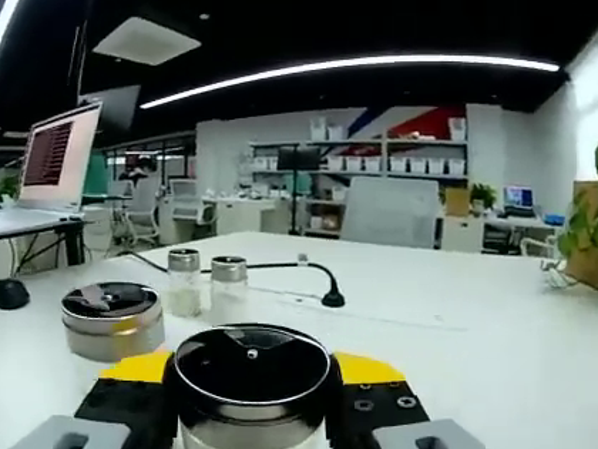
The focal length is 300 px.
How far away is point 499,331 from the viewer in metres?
0.34

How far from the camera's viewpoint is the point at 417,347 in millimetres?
324

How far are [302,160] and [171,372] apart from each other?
3968mm

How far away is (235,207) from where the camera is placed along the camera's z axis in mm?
3556

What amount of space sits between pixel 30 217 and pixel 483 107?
5.54 metres

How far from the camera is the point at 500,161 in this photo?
399.3cm

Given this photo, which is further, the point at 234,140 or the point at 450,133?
the point at 234,140

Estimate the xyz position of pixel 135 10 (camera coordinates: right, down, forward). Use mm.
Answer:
(-1446, -2038, 1984)

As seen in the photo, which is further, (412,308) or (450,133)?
(450,133)

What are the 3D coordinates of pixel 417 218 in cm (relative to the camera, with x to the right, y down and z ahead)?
(54.1, -2.4, 128.8)

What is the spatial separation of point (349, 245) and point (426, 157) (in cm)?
428.3

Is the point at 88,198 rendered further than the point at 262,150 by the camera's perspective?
No

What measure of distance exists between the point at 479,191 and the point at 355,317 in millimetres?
2858

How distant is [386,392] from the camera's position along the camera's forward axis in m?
0.08

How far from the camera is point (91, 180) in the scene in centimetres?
156.0

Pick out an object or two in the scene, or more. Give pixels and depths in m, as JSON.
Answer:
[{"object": "worktop", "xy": [486, 334], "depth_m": 0.339}]

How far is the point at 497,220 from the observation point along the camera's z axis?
2.31 m

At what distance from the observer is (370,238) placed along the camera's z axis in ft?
4.60
